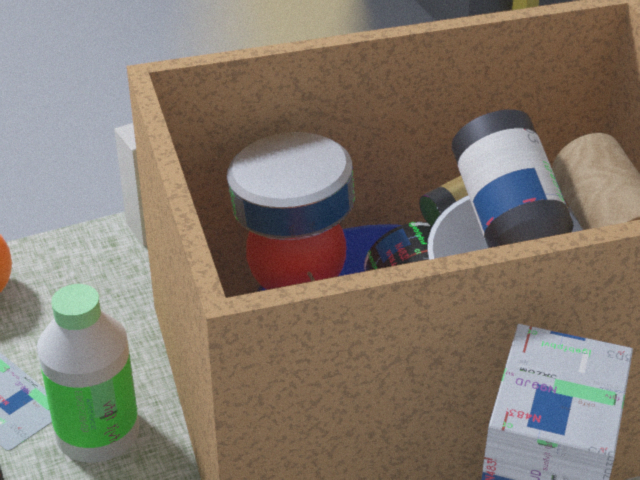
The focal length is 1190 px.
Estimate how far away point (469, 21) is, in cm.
85.2
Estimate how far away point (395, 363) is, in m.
0.672
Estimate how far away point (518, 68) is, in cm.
88.2
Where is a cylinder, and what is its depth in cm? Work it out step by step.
Position in the image: (598, 181)
Opposite edges: (568, 202), (632, 164)
Size in the image = √((632 - 568)² + (202 - 164)²) = 74 px
Physical size ≈ 4.7 cm
Distance from the camera = focal length × physical size / size in the image = 1190 × 4.7 / 74 = 75.6 cm
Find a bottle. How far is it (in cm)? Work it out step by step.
Position in the image: (88, 377)
Opposite edges: (44, 381), (130, 364)
Size in the image = √((130 - 44)² + (381 - 364)²) = 88 px
Physical size ≈ 5.7 cm
Distance from the camera = focal length × physical size / size in the image = 1190 × 5.7 / 88 = 77.1 cm
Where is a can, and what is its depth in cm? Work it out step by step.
Position in the image: (291, 185)
Opposite edges: (230, 194), (352, 177)
Size in the image = √((352 - 230)² + (194 - 177)²) = 123 px
Physical size ≈ 8.2 cm
Distance from the camera = focal length × physical size / size in the image = 1190 × 8.2 / 123 = 79.3 cm
